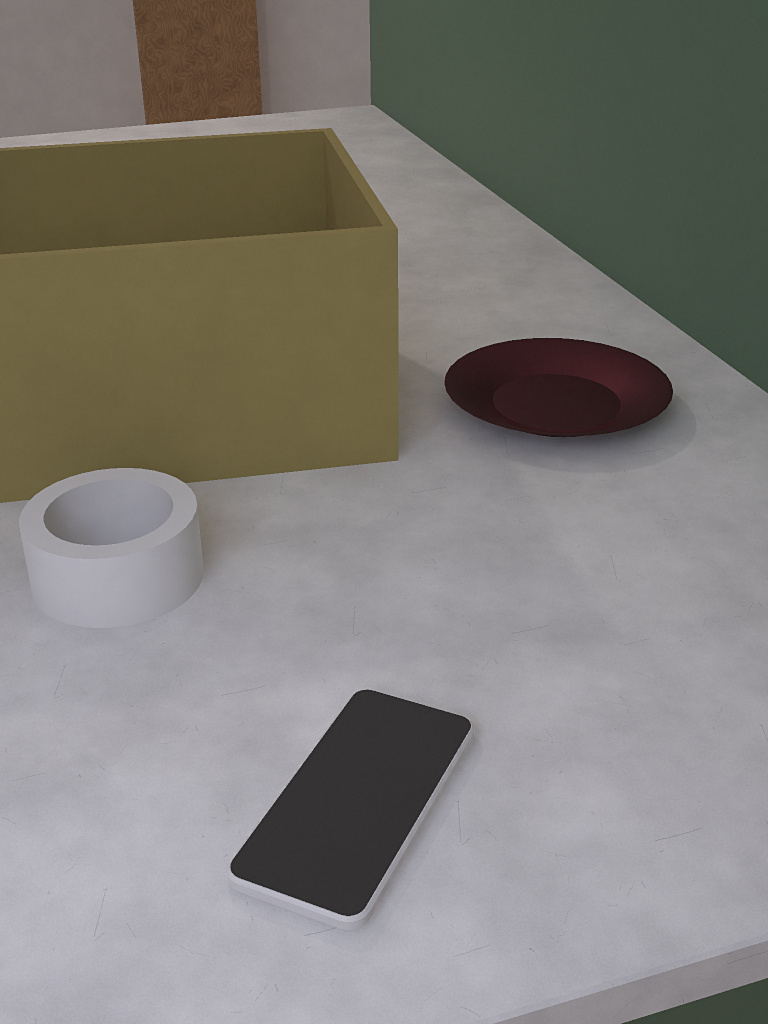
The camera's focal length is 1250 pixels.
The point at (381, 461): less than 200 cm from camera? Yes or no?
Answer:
yes
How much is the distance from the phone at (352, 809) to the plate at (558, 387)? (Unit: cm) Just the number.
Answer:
48.6
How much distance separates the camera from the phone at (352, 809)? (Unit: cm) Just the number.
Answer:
58.6
